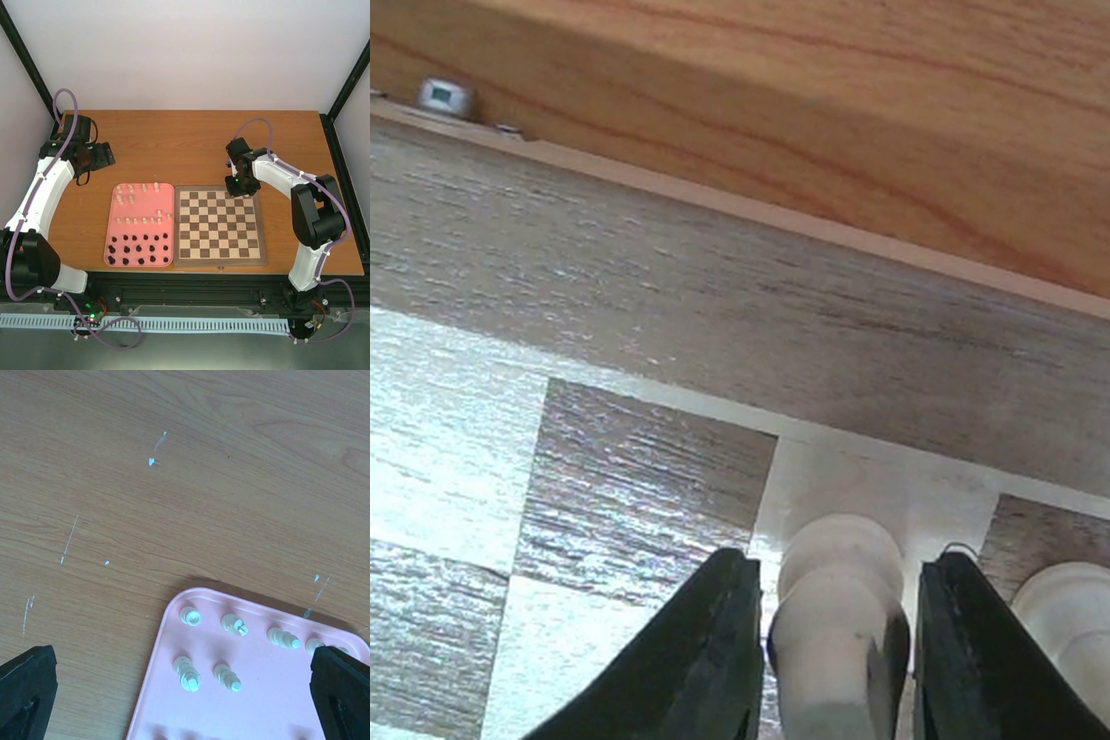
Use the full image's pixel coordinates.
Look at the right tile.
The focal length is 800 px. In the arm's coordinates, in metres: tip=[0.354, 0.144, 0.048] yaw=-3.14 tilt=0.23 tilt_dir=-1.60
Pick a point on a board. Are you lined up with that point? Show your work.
Board: pixel (696, 308)
Going straight down, the gripper lands at: (847, 596)
Error right in the image ≈ -0.019 m
Error up in the image ≈ 0.032 m
Image right, in the arm's axes = (cos(yaw), sin(yaw)) = (cos(-3.14), sin(-3.14)) = (-1.000, -0.002)
Image up, in the arm's axes = (-sin(yaw), cos(yaw)) = (0.002, -1.000)
Move = error right × image right + error up × image up = -0.019 × (-1.000, -0.002) + 0.032 × (0.002, -1.000) = (0.019, -0.032) m
Goal = tip + move = (0.354, 0.144) + (0.019, -0.032) = (0.373, 0.112) m
Length of the move = √(0.019² + (-0.032)²) = 0.037 m
Lined up (within 0.02 m)? 0.037 ≥ 0.02, so no
